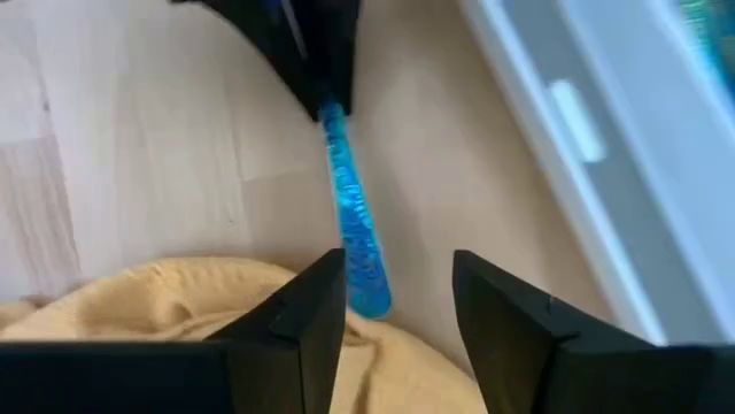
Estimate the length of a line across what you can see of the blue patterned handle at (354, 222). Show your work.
Real span ≈ 10.1 cm
Edge pixels: (330, 101), (373, 317)
Span in the image = sqrt((373 - 330)^2 + (317 - 101)^2) = 220 px
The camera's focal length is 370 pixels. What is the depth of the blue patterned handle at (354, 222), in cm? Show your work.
Distance from the camera = focal length * real span / span in the image = 370 * 10.1 / 220 = 17.0 cm
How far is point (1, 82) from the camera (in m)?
0.196
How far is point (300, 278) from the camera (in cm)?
8.2
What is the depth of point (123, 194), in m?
0.194
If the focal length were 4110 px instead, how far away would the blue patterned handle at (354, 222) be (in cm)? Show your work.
Distance from the camera = focal length * real span / span in the image = 4110 * 10.1 / 220 = 188.7 cm
